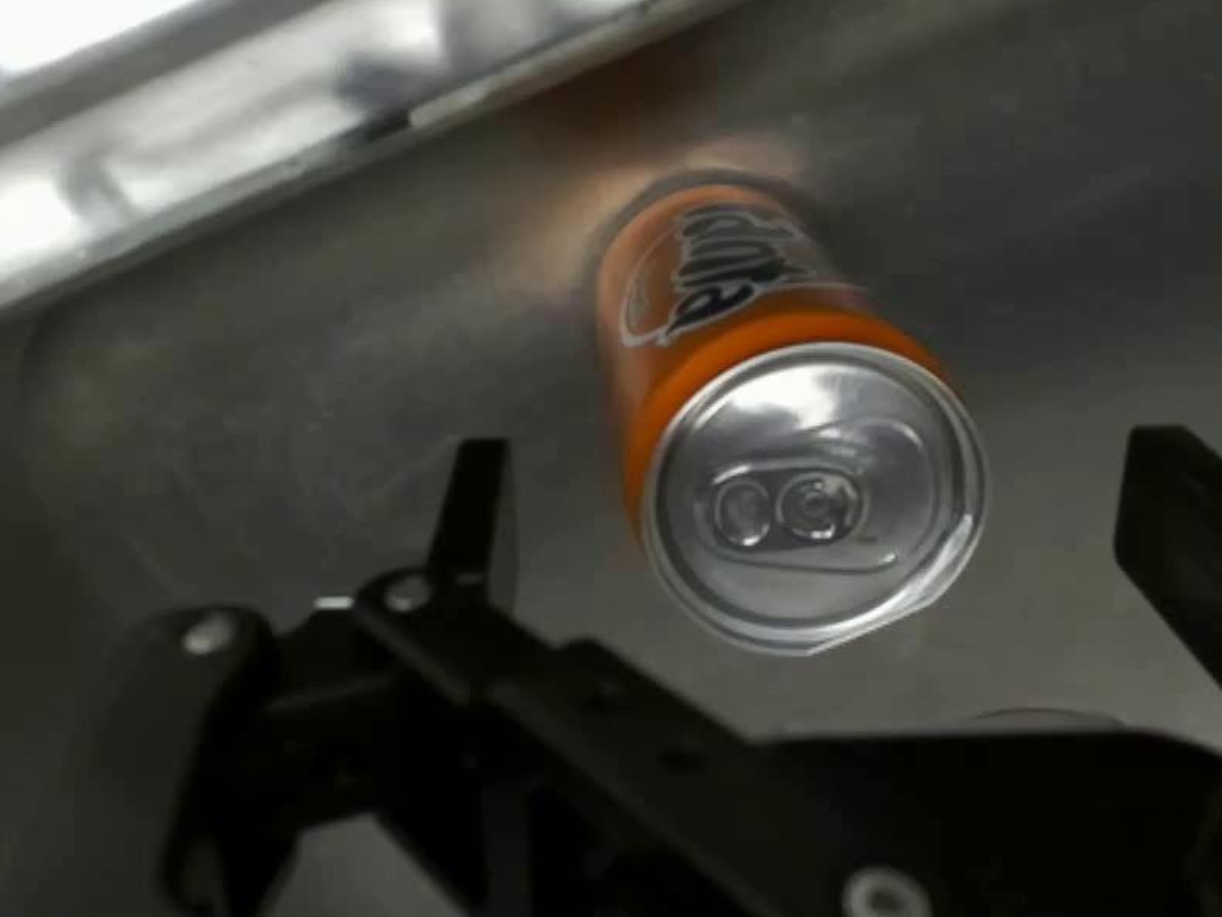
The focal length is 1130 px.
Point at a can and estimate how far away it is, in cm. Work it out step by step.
Location: (803, 463)
Edge pixels: (625, 485), (913, 341)
Size in pixels = √((913 - 625)² + (485 - 341)²) = 322 px
Actual size ≈ 4.8 cm
Depth = focal length · actual size / size in pixels = 1130 · 4.8 / 322 = 16.8 cm
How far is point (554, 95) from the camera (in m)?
0.25
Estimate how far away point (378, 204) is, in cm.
25.9
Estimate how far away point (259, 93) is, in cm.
12.8
